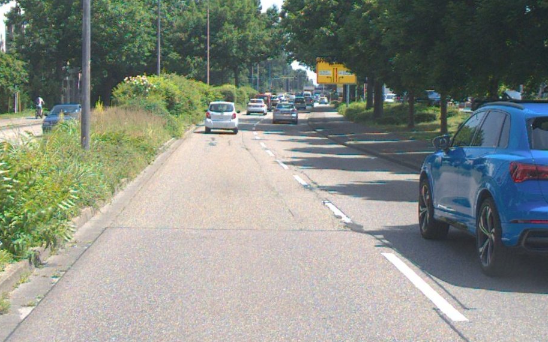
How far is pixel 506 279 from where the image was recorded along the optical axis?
29.7 feet

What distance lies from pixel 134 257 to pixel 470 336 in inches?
164

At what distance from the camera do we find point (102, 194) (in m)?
14.4

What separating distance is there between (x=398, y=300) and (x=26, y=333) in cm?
298

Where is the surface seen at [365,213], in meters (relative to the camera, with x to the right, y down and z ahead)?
(1.37, 0.61, 14.74)

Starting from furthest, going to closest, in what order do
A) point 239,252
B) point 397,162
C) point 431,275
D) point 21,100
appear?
point 21,100 > point 397,162 > point 239,252 > point 431,275

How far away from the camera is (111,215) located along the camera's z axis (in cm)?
1369

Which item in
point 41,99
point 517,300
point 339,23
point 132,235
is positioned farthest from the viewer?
point 41,99

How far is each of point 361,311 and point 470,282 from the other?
5.56 feet

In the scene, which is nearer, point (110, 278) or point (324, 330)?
point (324, 330)

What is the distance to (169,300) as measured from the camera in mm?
7743

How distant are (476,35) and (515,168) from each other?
62.4 feet

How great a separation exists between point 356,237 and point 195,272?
10.8ft

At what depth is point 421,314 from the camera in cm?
752

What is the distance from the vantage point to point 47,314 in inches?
284

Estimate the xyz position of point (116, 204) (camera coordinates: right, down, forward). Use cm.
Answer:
(-244, 49, 1498)

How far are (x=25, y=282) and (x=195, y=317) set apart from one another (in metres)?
1.95

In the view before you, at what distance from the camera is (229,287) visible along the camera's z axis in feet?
27.5

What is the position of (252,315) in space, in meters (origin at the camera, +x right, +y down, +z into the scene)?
(-0.16, 1.03, 7.32)

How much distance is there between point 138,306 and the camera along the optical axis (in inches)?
298

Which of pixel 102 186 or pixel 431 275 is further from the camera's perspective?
pixel 102 186

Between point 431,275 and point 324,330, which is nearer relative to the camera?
point 324,330

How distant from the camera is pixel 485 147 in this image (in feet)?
33.4
